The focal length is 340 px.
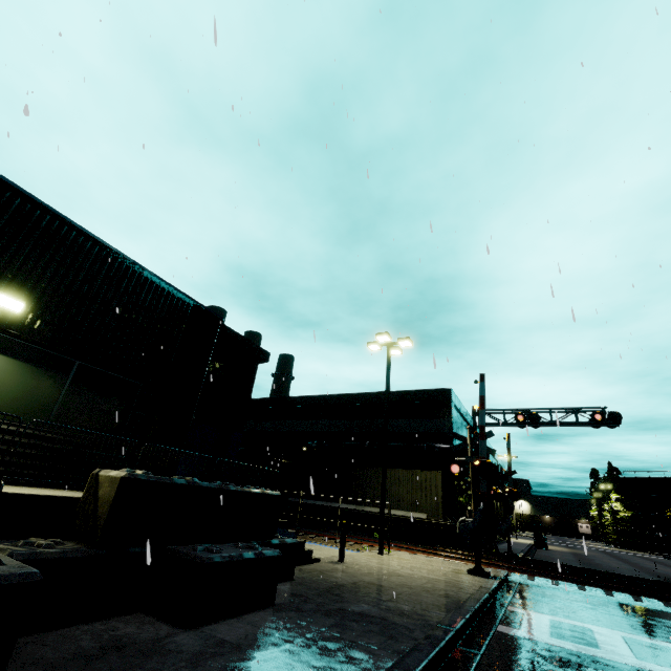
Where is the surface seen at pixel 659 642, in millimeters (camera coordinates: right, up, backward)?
(7379, -6973, -7629)

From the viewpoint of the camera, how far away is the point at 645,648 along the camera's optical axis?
706 cm

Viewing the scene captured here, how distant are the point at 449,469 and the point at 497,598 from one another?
4.52 meters

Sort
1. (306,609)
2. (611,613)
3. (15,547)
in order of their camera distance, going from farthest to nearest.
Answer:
(611,613)
(306,609)
(15,547)

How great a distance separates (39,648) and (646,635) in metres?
12.1

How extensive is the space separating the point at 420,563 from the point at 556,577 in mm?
5235

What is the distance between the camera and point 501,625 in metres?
7.44

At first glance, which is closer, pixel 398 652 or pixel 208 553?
pixel 398 652

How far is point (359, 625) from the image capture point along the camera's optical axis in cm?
554

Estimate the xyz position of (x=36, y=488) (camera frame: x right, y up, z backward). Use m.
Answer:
(-5.55, -2.83, -6.22)

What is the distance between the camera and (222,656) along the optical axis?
396 centimetres

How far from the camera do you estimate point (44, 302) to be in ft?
22.0

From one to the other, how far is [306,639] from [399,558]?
1066cm

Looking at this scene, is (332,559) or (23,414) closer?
(23,414)

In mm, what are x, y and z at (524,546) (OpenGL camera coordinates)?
(17195, -19196, -30484)

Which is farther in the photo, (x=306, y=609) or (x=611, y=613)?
(x=611, y=613)

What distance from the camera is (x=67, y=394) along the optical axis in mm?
6953

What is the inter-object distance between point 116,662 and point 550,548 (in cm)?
4673

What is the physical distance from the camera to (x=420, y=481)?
2077 cm

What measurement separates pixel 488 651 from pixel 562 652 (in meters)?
1.65

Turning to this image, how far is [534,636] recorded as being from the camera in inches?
273

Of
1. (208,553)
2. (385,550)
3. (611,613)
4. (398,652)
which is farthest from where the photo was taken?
(385,550)

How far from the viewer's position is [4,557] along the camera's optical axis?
3.71 m
